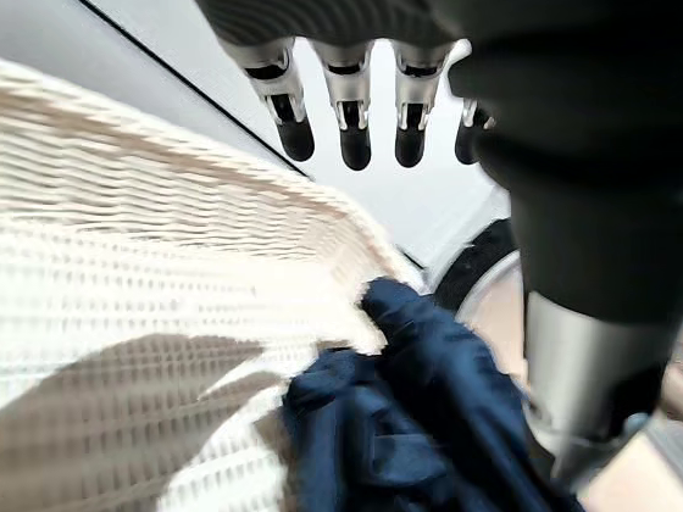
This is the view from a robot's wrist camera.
the spot at pixel column 544, row 489 z distance from camera ... 13 cm
the spot at pixel column 239, row 224–the spot at pixel column 411, row 149 distance ... 14 cm
the spot at pixel column 476, row 113 depth from viewpoint ... 14 cm
the spot at pixel column 411, row 149 camera range ... 17 cm
camera distance difference the spot at pixel column 171, row 458 vs the spot at pixel column 583, row 185 ... 11 cm
viewer distance to the spot at pixel column 239, row 224 ... 27 cm
